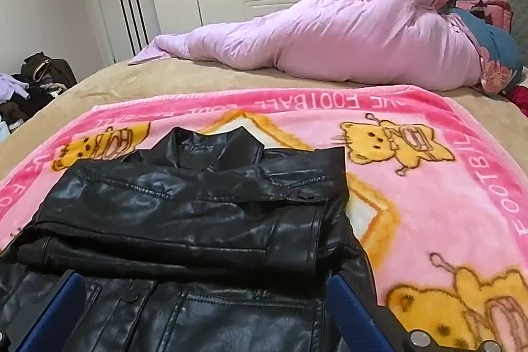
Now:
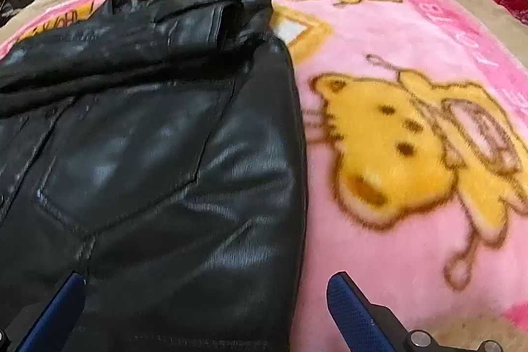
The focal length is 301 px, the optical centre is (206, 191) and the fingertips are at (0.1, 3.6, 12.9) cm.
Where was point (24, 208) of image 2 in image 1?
out of view
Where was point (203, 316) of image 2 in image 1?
out of view
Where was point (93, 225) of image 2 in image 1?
out of view
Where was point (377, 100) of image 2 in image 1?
[437, 318]
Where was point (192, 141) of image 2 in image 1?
out of view
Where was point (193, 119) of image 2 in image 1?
[292, 350]
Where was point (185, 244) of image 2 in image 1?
out of view
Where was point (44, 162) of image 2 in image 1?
out of view
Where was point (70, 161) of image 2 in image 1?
out of view
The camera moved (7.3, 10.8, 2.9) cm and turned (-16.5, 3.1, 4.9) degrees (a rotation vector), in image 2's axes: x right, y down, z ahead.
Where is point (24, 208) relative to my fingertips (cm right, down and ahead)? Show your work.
In image 1: out of view, so can't triangulate
Depth by eye ~ 19.2 cm
Right of the camera ~ -13.4 cm
Down from the camera ~ 1.2 cm
Offset = (right, down, depth) - fingertips = (-13.4, 1.2, 19.2) - (0.1, 3.6, 12.9) = (-13.5, -2.4, 6.3) cm
Would closing now pinch that exact spot? no
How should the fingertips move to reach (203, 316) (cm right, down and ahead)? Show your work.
In image 1: out of view, so can't triangulate
Depth by eye ~ 12.0 cm
Right of the camera ~ -0.1 cm
Down from the camera ~ 5.3 cm
Offset = (right, down, depth) - fingertips = (-0.1, 5.3, 12.0) - (0.1, 3.6, 12.9) = (-0.2, 1.7, -0.9) cm
Would closing now pinch that exact spot? maybe
